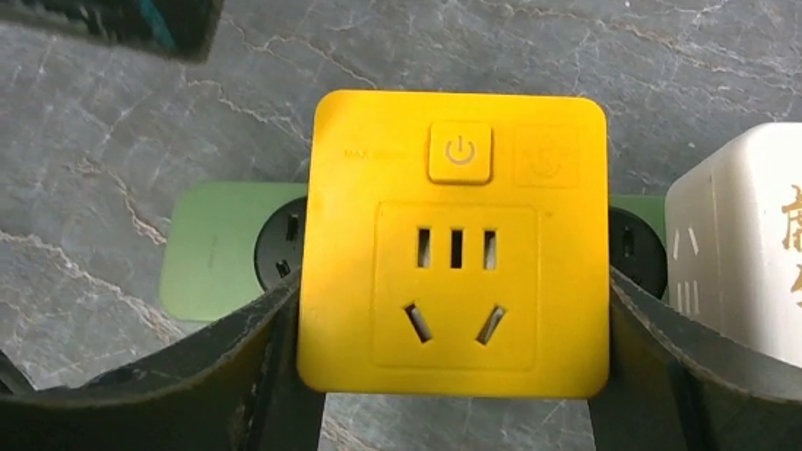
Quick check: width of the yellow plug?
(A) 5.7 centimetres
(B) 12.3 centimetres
(A)
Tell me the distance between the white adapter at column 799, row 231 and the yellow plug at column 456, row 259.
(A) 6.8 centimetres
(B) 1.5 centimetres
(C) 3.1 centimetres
(A)
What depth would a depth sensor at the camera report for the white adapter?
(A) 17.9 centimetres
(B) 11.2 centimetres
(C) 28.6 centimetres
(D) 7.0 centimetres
(B)
